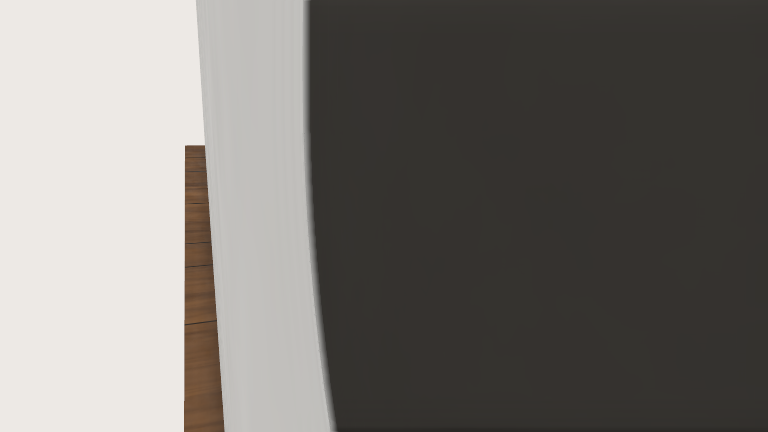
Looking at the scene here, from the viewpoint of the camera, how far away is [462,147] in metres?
0.16

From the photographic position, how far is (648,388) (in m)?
0.10

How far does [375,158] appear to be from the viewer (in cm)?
24.4

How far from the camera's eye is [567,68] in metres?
0.11

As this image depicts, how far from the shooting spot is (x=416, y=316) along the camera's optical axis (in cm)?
20.7

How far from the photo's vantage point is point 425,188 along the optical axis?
19.1 centimetres

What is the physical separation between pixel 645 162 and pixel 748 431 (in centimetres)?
5.1

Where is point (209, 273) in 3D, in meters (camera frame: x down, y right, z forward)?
(0.149, -0.452, 1.202)

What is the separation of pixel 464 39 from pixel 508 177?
0.171 feet

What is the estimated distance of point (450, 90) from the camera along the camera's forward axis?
0.17 m

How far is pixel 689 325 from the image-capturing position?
8.8cm

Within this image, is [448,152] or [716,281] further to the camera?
[448,152]

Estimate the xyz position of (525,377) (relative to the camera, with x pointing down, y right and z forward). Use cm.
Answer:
(4.7, 4.1, 13.6)

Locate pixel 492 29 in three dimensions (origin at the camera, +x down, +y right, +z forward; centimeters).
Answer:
(-5.7, 3.3, 14.1)

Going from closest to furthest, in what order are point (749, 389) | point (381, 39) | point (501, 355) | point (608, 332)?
point (749, 389) < point (608, 332) < point (501, 355) < point (381, 39)

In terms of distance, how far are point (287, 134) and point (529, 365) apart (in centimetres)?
12.9

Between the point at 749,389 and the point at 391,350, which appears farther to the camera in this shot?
the point at 391,350

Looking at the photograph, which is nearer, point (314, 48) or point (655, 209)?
point (655, 209)

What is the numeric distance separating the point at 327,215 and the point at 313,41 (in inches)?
5.32

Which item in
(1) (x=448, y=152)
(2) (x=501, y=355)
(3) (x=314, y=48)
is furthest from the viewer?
(3) (x=314, y=48)

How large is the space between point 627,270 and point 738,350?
0.03m

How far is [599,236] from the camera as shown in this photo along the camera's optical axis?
10.7cm

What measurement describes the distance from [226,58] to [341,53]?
0.23 metres
